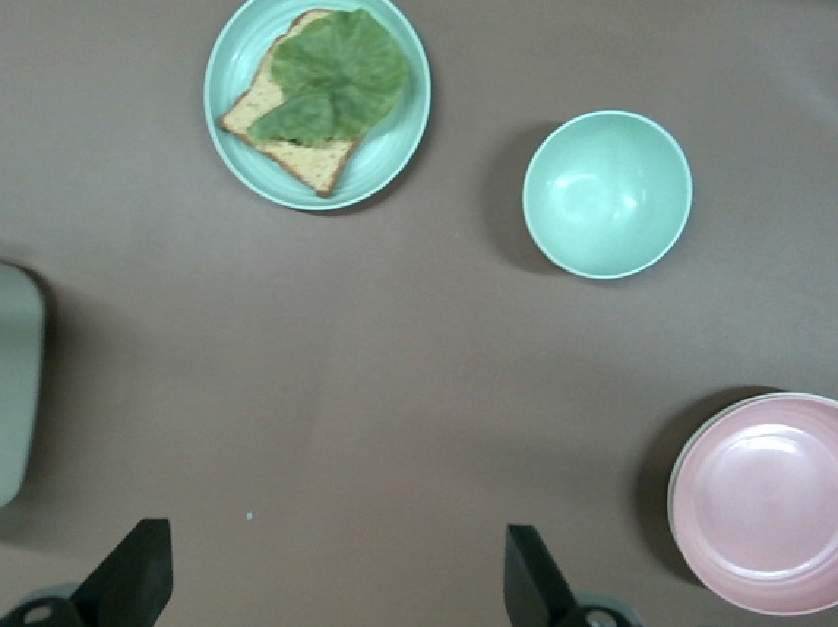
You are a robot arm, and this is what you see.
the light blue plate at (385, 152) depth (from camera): 51 centimeters.
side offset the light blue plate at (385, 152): Right: 2 centimeters.
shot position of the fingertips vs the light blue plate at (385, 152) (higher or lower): Lower.
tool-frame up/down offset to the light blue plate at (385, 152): Up: 20 centimeters.
